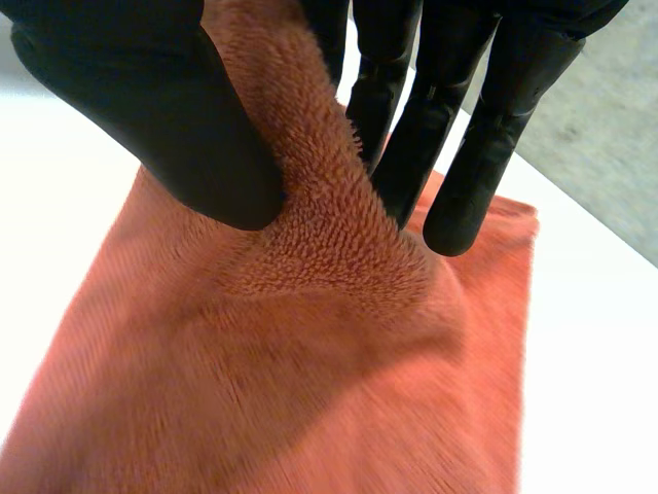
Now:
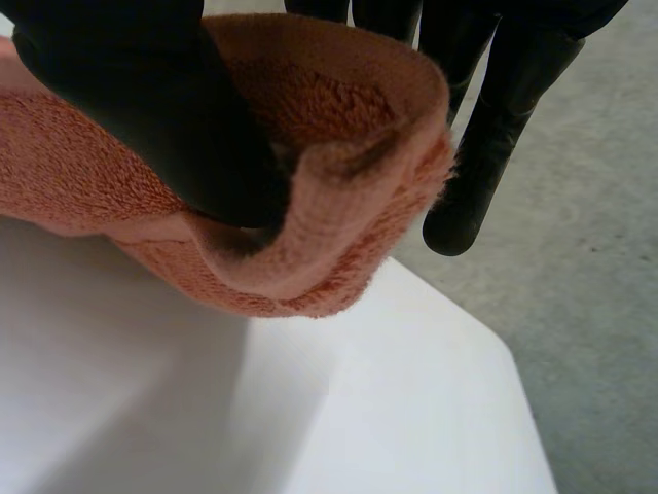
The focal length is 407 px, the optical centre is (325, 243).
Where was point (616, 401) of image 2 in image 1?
out of view
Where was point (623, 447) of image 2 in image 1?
out of view
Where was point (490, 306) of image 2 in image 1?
out of view
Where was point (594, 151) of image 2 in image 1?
out of view
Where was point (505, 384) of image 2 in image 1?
out of view
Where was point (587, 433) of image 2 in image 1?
out of view
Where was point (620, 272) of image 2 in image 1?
out of view
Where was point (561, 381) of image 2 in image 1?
out of view
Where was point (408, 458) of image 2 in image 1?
out of view
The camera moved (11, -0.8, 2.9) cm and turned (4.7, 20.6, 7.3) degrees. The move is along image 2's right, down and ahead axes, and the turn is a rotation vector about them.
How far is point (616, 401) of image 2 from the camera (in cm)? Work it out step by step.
Same point in image 1: out of view, so can't triangulate
Depth: about 70.3 cm
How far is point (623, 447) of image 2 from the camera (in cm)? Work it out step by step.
Same point in image 1: out of view, so can't triangulate
Depth: about 72.2 cm
